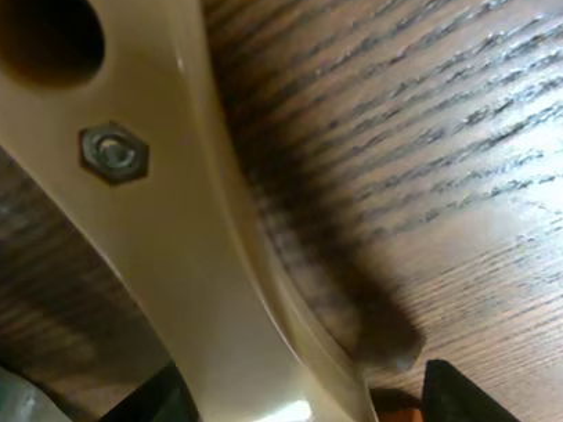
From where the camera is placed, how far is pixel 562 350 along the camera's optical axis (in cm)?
9.6

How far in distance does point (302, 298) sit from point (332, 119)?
0.117ft

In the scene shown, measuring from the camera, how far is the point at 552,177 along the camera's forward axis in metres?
0.070

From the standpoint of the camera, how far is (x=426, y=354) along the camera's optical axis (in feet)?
0.315

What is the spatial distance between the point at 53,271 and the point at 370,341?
6.2cm

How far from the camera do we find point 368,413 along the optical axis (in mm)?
92

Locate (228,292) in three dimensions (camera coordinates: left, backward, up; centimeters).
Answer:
(0.8, -6.7, -1.2)

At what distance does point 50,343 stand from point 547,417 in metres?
0.120

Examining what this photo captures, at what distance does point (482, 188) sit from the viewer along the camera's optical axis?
2.81 inches

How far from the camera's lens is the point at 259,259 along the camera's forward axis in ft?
0.229

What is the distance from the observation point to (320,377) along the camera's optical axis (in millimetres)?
79

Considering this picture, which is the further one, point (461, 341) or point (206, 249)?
point (461, 341)

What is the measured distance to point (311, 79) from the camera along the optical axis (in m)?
0.061

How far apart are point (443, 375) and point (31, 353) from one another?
8.1cm

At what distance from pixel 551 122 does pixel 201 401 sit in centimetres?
7.2

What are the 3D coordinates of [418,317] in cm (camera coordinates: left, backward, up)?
(-2.8, -8.9, -2.1)

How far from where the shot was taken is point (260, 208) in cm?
7.3

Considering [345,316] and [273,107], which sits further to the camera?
[345,316]

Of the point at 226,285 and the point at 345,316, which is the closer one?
the point at 226,285

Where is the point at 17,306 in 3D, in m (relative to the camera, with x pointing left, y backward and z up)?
(0.048, -0.084, -0.018)
